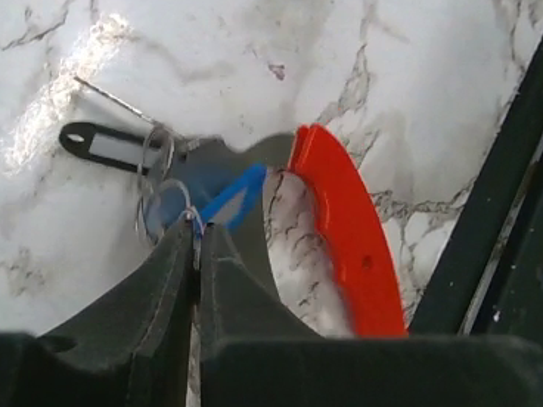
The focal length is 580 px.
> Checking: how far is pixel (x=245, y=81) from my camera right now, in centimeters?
23.9 centimeters
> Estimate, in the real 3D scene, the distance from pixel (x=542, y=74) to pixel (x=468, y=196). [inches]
3.6 inches
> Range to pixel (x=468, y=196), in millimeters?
280 millimeters
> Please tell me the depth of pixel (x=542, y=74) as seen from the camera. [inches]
12.5 inches
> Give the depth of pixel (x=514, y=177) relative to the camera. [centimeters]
29.9 centimeters
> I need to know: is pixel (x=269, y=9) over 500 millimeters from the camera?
no
